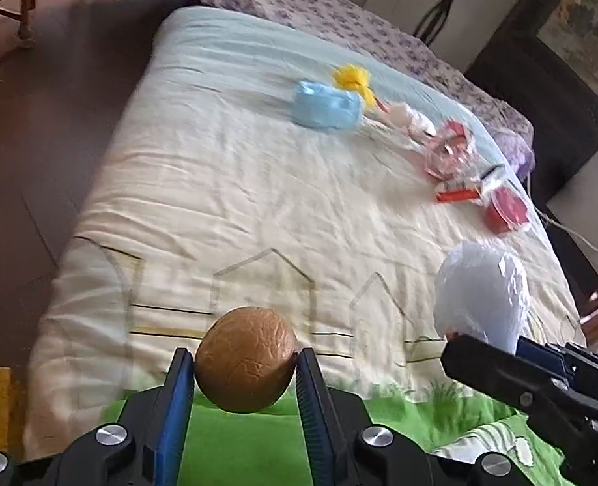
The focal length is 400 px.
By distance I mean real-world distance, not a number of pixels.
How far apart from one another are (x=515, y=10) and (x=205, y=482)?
1.70 metres

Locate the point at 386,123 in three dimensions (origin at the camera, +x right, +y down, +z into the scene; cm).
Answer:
(9.6, -12.7, 41.0)

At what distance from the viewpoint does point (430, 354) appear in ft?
0.83

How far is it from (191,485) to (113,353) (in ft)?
0.24

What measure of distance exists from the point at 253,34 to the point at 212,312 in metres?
0.36

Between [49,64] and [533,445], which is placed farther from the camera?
[49,64]

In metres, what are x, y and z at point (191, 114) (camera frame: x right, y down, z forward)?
(-0.081, -0.100, 0.291)

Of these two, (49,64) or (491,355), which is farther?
(49,64)

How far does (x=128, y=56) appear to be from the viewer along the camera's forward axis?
1190 mm

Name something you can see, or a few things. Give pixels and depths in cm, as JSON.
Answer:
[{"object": "brown crumpled paper ball", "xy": [246, 359], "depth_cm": 10.9}, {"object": "bed", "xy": [245, 221], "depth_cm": 25.0}, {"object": "light blue wrapper", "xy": [326, 105], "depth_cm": 33.6}, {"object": "yellow scrap", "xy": [352, 79], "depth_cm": 38.1}]

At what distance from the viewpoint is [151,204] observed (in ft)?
0.75

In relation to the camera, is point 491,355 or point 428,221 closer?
point 491,355

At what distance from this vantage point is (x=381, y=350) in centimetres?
23.6

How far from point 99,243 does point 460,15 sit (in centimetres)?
178.2

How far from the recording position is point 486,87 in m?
1.37

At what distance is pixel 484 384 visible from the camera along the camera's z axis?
0.451 feet

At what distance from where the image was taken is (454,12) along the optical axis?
1.45m

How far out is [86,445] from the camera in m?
0.07
